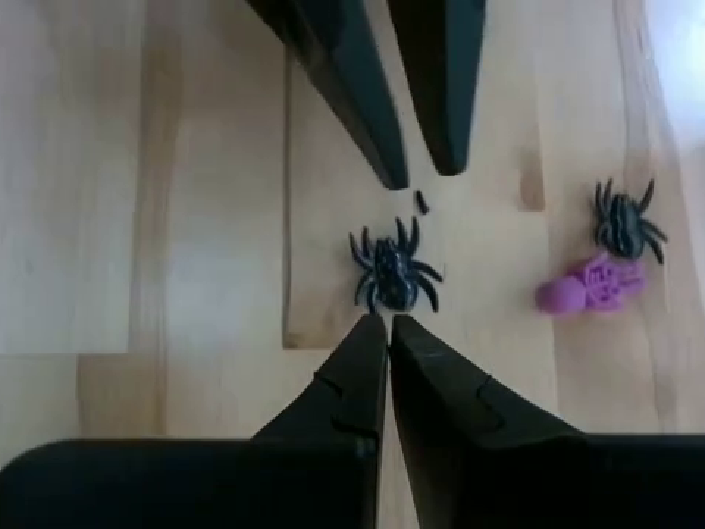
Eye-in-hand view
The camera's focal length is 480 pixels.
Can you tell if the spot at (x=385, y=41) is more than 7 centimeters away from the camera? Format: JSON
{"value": true}
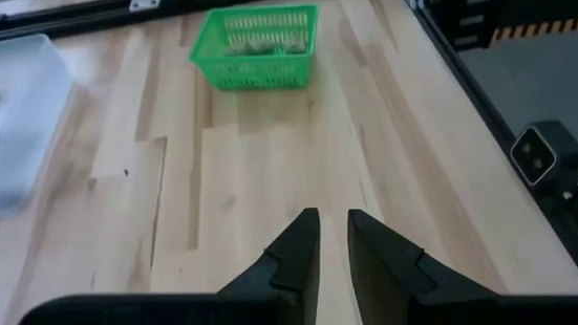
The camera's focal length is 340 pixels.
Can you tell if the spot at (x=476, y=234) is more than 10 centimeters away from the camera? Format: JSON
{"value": true}
